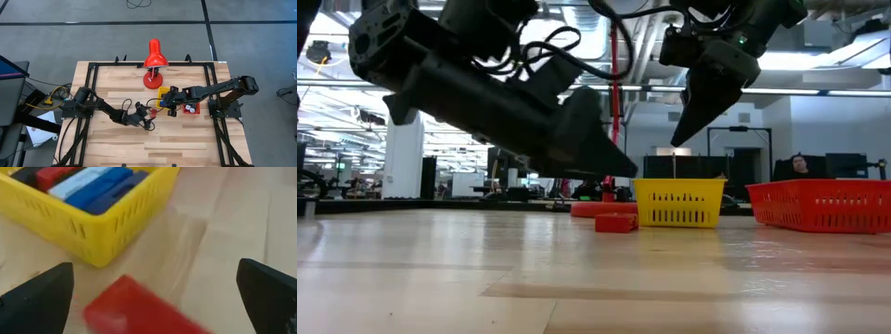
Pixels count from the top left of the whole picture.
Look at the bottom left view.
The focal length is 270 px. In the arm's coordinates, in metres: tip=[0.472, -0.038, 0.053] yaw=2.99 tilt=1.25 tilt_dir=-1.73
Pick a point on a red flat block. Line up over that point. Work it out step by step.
Red flat block: pixel (149, 326)
Going straight down, the gripper lands at: (153, 330)
Gap right in the picture: about -0.002 m
Gap up in the picture: about 0.002 m
Picture right, in the arm's axes = (cos(yaw), sin(yaw)) = (cos(2.99), sin(2.99)) = (-0.989, 0.151)
Picture up, in the arm's axes = (-sin(yaw), cos(yaw)) = (-0.151, -0.989)
Move = gap right * picture right + gap up * picture up = -0.002 * (-0.989, 0.151) + 0.002 * (-0.151, -0.989) = (0.002, -0.002) m
New position = tip + move = (0.472, -0.038) + (0.002, -0.002) = (0.474, -0.040) m
Distance to move = sqrt(0.002^2 + (-0.002)^2) = 0.003 m
Lined up already (within 0.02 m)? 0.003 < 0.02, so yes
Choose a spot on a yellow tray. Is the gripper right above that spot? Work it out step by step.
Yellow tray: pixel (73, 233)
Going straight down, the gripper lands at: (153, 330)
Gap right in the picture: about -0.046 m
Gap up in the picture: about 0.048 m
Picture right, in the arm's axes = (cos(yaw), sin(yaw)) = (cos(2.99), sin(2.99)) = (-0.989, 0.151)
Picture up, in the arm's axes = (-sin(yaw), cos(yaw)) = (-0.151, -0.989)
Move = gap right * picture right + gap up * picture up = -0.046 * (-0.989, 0.151) + 0.048 * (-0.151, -0.989) = (0.038, -0.054) m
New position = tip + move = (0.472, -0.038) + (0.038, -0.054) = (0.510, -0.092) m
Distance to move = sqrt(0.038^2 + (-0.054)^2) = 0.066 m
Lined up (within 0.02 m)? 0.066 >= 0.02, so no
